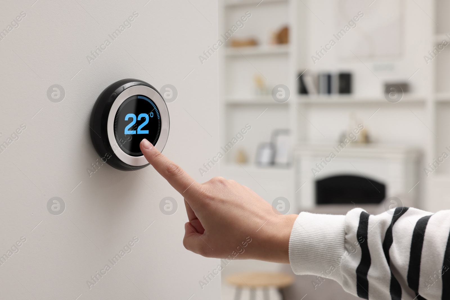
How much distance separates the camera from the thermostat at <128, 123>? Around 61.9 centimeters.
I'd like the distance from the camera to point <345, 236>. Around 67.1 centimeters.
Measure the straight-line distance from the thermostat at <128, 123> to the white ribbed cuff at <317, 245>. Around 25.0 centimeters.
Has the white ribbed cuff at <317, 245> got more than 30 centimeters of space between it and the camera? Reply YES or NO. YES.
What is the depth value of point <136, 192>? Around 66.0 centimeters.
